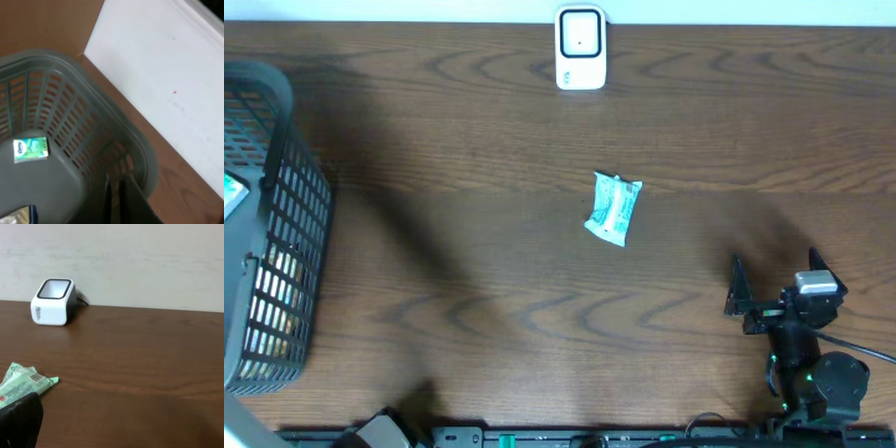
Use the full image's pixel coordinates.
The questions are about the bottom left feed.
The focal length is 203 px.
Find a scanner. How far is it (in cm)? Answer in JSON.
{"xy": [53, 302], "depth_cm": 47.4}
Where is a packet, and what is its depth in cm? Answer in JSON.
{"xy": [2, 395], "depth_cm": 27.0}
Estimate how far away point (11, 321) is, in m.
0.512
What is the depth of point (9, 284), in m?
0.606
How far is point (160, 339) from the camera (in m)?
0.457
